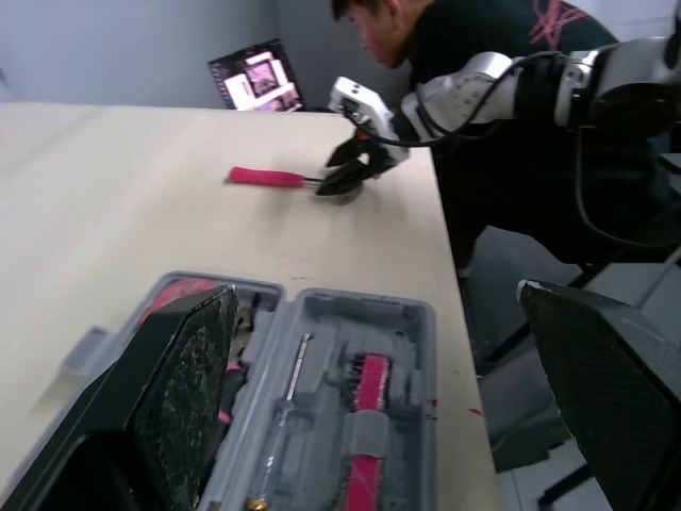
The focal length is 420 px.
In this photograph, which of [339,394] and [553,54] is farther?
[553,54]

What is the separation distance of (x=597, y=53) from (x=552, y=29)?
44.9 cm

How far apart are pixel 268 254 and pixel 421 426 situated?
0.229 metres

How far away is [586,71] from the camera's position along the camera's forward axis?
0.347 meters

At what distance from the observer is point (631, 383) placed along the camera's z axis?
64 millimetres

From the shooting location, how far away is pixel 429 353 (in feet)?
1.010

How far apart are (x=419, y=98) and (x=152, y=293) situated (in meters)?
0.329

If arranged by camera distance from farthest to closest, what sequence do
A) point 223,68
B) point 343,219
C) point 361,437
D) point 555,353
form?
1. point 223,68
2. point 343,219
3. point 361,437
4. point 555,353

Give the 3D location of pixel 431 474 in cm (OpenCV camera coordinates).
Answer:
(5.2, 12.6, 24.4)

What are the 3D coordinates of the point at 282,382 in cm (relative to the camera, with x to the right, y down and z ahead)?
(-4.1, 8.5, 28.7)

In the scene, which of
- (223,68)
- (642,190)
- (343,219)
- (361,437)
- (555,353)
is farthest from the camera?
(223,68)

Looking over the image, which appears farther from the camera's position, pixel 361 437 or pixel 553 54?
pixel 553 54

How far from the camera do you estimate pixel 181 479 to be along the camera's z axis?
68mm

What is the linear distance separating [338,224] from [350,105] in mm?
127

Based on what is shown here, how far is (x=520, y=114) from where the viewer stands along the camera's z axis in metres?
0.401

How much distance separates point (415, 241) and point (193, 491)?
38.4 cm

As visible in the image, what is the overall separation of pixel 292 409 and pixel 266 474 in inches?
1.70

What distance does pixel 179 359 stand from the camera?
0.068 meters

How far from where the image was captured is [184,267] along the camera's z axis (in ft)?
1.346

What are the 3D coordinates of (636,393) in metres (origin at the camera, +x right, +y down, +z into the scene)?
(0.045, 0.021, 0.063)

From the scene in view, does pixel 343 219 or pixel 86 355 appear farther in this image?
pixel 343 219

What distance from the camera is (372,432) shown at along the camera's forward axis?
26.0 centimetres

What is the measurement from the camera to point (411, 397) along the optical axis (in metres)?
0.285
